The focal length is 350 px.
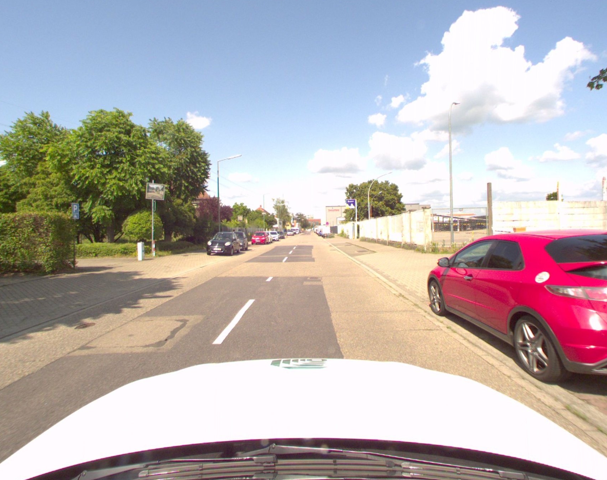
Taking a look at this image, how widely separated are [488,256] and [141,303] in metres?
6.85

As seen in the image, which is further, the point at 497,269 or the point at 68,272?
the point at 68,272

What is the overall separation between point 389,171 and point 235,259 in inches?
1015

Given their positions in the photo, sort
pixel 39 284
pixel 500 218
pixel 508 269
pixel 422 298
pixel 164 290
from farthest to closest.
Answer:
pixel 500 218
pixel 39 284
pixel 164 290
pixel 422 298
pixel 508 269

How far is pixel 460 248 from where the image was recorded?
550cm

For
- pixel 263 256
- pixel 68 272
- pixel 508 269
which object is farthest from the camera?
pixel 263 256

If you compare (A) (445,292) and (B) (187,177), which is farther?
(B) (187,177)

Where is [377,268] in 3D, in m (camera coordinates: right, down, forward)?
(2.68, 1.03, 12.83)

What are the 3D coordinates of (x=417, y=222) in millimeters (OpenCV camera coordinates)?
(6498, -1043, 20061)

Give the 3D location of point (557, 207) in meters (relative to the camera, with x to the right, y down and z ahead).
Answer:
(12.35, -1.61, 17.18)

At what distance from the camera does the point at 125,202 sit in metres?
20.9

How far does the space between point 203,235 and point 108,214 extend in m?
12.5

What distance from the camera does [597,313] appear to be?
10.1 ft

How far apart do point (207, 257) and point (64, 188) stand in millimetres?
10164

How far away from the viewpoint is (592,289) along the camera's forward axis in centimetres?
317

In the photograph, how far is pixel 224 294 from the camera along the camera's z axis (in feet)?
27.2

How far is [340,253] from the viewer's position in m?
22.0

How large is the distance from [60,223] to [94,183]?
9.65 meters

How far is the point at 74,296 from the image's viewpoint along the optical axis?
857 cm

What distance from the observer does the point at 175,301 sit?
7.78 m

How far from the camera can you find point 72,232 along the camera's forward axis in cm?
1279

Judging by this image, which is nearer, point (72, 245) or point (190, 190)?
point (72, 245)

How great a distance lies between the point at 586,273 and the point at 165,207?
26.0 metres
